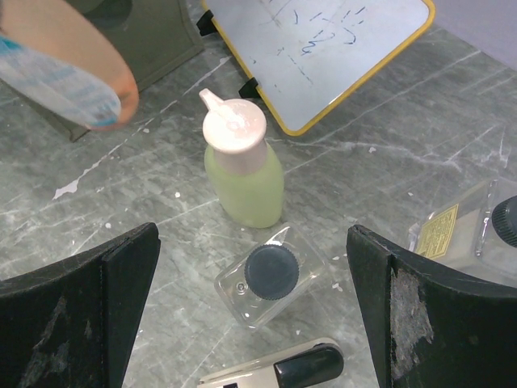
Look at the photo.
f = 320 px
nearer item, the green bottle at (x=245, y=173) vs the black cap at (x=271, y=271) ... the black cap
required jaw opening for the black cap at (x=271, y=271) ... 3.4 cm
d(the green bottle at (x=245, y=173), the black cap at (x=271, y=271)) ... 9.4 cm
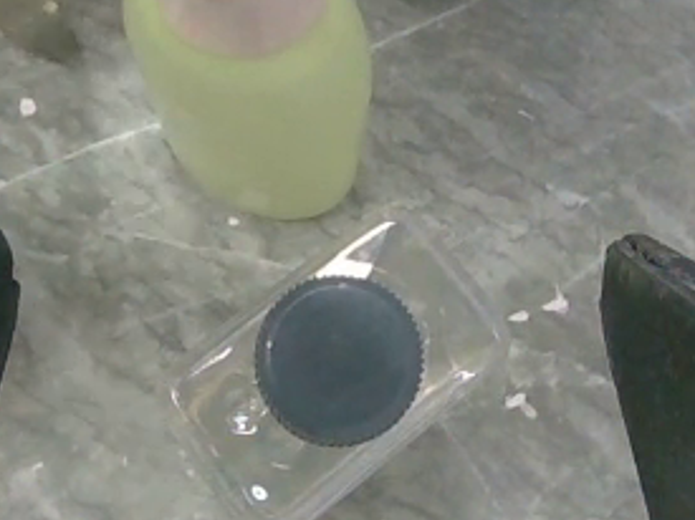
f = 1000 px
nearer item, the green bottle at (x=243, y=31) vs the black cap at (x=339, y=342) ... the black cap
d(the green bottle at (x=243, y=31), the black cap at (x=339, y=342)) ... 8.8 cm
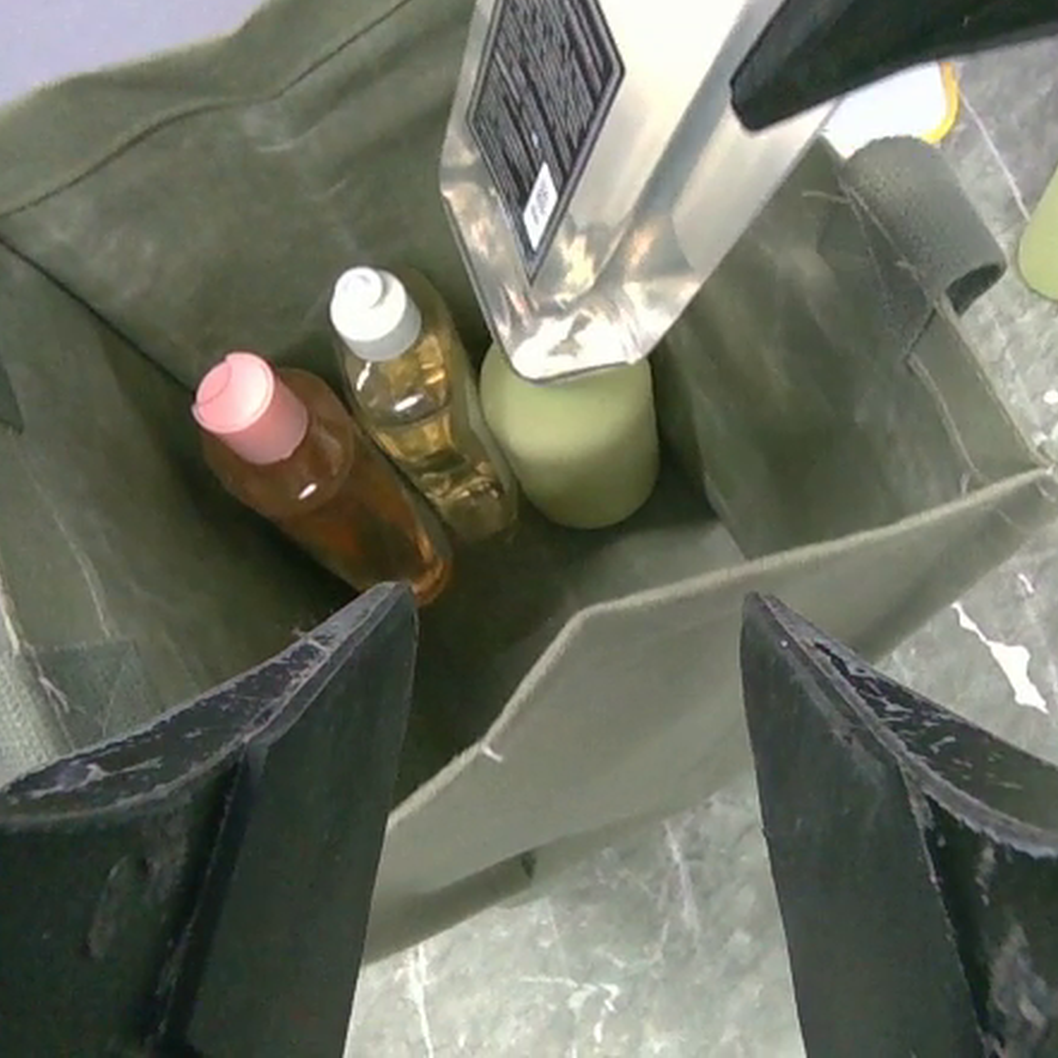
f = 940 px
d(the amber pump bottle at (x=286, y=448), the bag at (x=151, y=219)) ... 8.9 cm
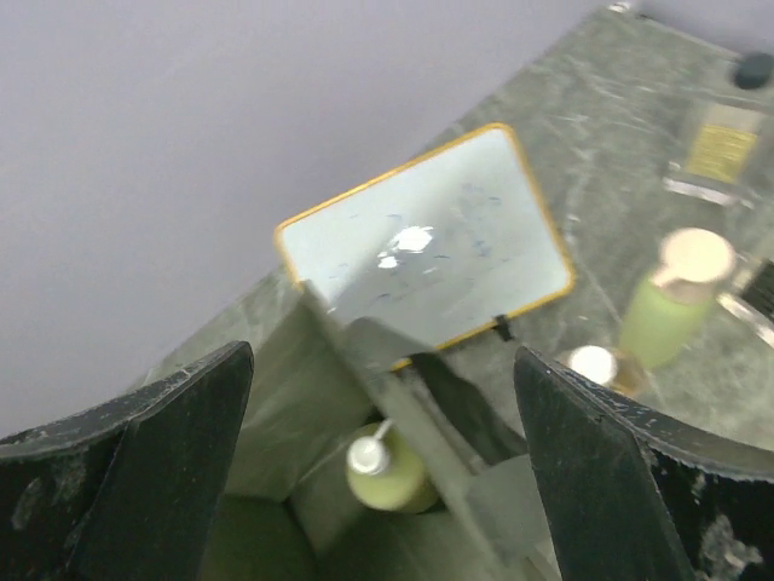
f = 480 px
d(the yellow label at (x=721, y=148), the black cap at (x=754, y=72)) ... 8.5 cm
